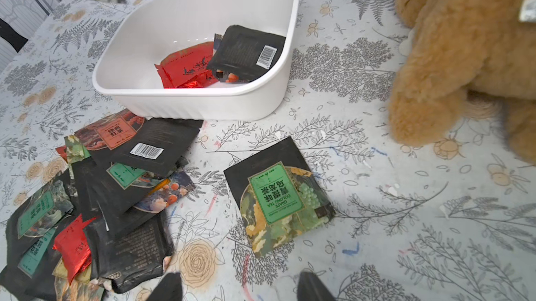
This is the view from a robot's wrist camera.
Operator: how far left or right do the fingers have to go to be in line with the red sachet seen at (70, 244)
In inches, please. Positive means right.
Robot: -6.8
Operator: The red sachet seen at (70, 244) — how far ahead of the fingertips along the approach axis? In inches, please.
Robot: 4.3
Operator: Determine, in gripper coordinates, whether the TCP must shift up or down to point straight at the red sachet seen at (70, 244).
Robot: down
